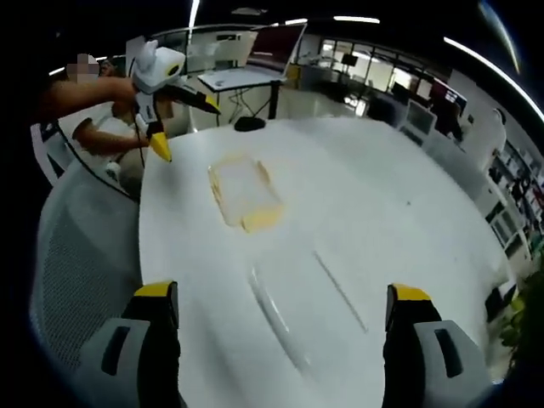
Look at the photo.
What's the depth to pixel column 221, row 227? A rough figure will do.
28 cm

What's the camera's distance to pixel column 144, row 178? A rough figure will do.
34 cm

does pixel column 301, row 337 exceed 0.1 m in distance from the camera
Yes

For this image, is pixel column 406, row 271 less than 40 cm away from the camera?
Yes

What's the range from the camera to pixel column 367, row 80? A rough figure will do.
347 cm

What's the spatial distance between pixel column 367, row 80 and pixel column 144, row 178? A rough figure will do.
526 cm

